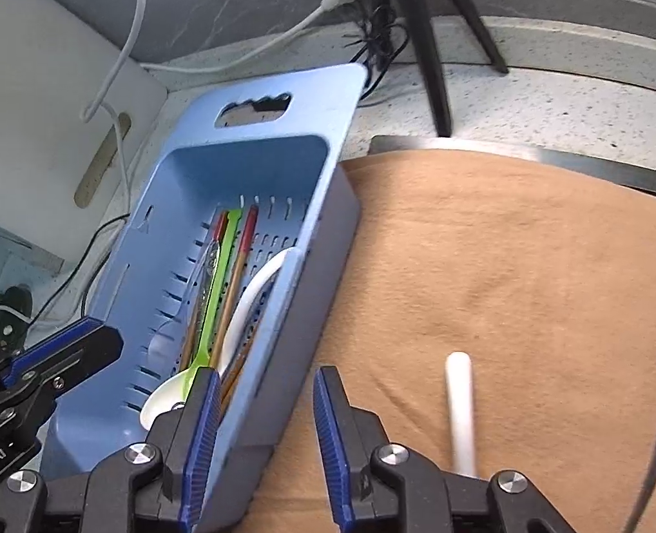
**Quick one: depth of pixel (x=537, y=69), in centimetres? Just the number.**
30.0

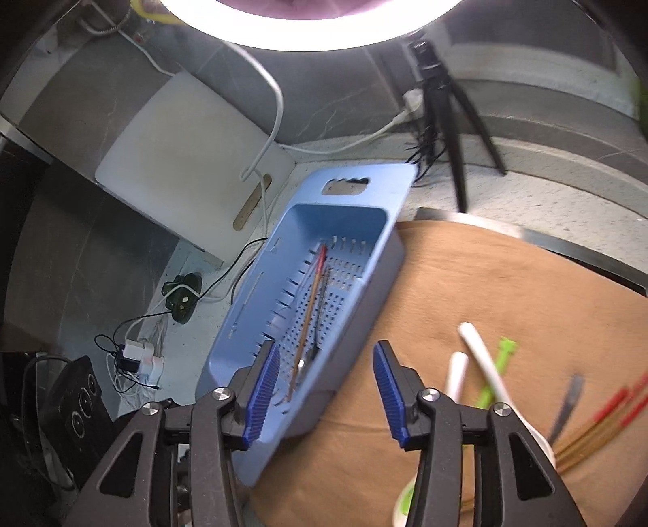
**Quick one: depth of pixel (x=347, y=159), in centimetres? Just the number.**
43.6

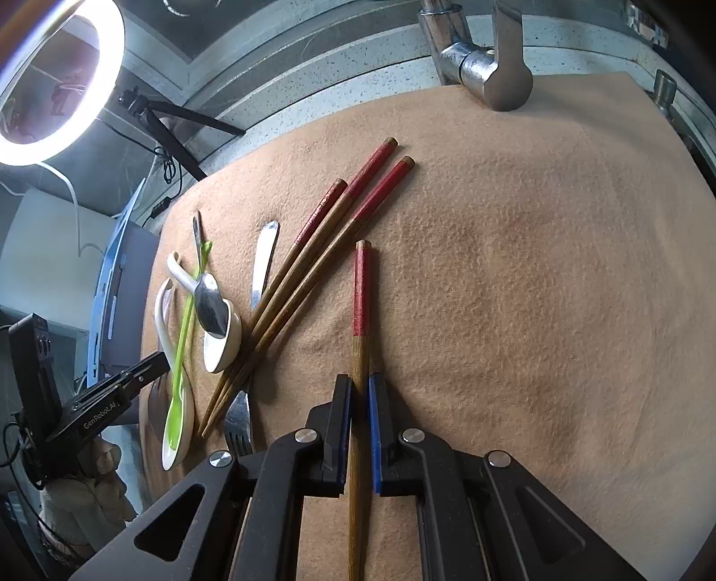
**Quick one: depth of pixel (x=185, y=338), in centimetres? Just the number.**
19.1

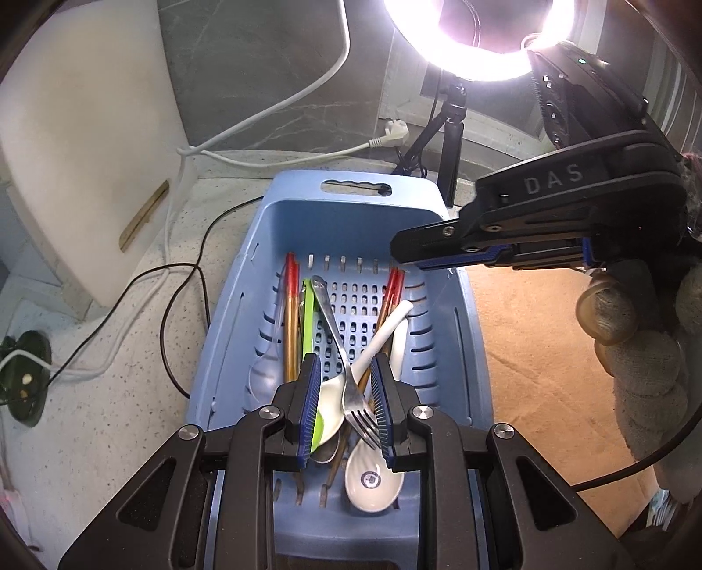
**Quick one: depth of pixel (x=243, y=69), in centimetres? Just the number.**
25.9

